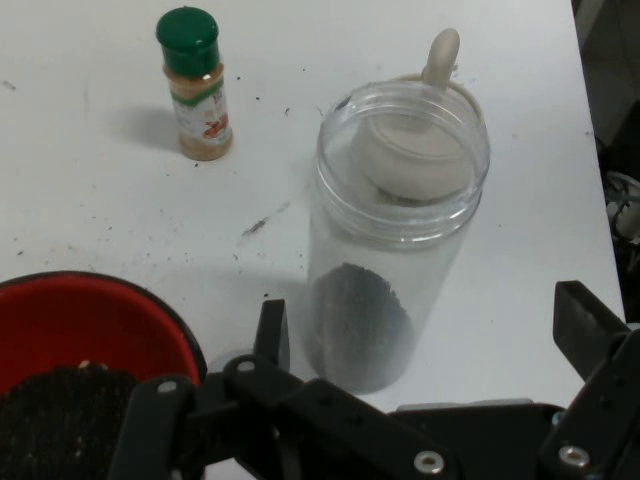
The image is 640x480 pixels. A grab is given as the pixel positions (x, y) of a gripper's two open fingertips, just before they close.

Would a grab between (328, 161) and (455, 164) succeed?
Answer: No

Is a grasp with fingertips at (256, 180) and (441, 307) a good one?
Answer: No

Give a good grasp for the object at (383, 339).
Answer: [[286, 160], [503, 211]]

